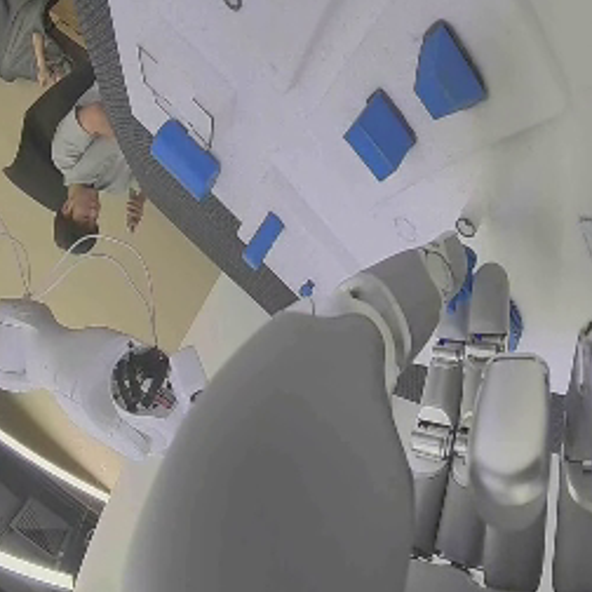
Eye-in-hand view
**Question:** How far does the camera sit from the surface at <186, 95>?
**Answer:** about 194 millimeters

**Question:** How far back from the lens is the surface at <348, 88>?
**Answer:** about 125 millimeters

**Question:** When you look at this picture and think about how far things are from the camera, which would you say is nearer, the surface at <264, 219> or the surface at <231, 330>?
**Answer:** the surface at <264, 219>

**Question:** Checking: how far is the surface at <327, 203> from my camera right now?
**Answer:** about 215 millimeters

**Question:** how far away is the surface at <560, 214> from the camera in this shot
**Answer:** about 95 millimeters

